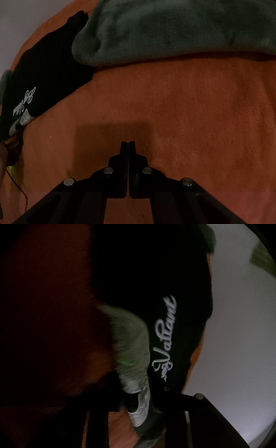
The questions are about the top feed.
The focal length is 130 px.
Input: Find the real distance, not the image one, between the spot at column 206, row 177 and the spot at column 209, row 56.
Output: 160 millimetres.
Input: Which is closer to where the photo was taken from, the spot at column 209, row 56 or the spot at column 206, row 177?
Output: The spot at column 206, row 177.
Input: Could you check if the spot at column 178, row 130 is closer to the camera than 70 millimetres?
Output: No.
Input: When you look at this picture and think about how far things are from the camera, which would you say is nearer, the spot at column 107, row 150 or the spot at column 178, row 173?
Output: The spot at column 178, row 173.
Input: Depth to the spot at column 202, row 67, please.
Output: 151 millimetres.
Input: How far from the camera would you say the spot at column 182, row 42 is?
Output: 137 millimetres.
